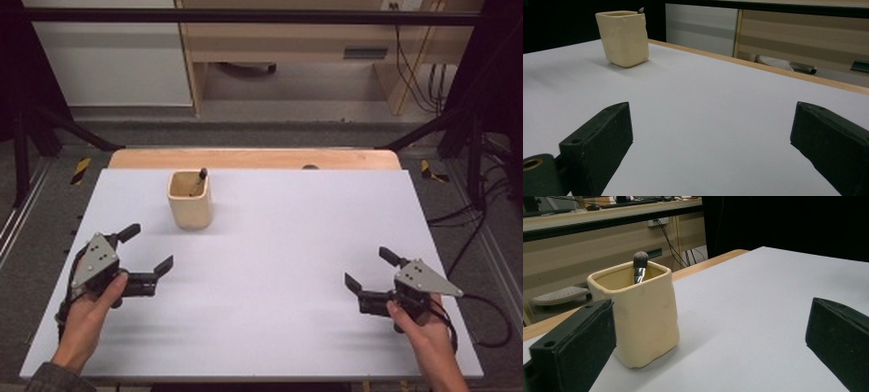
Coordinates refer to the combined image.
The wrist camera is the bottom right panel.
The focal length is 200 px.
The distance from the camera to the keyboard at (x=560, y=295) is 1.662 m.
Measured from the camera, the closer of point (x=562, y=207) and point (x=589, y=362) is point (x=589, y=362).
In camera coordinates, point (x=746, y=303) has a depth of 0.371 m.
From where the picture was taken, point (x=624, y=255) is about 1.474 m away.
Between point (x=734, y=383) and point (x=604, y=354), the one more in the foreground is point (x=604, y=354).
The camera's distance to point (x=554, y=335) comes out to 0.061 m.
The keyboard at (x=560, y=295) and point (x=554, y=335) are 1.944 m apart.
Measured point to point, point (x=734, y=383) and point (x=589, y=362) are 0.187 m apart.
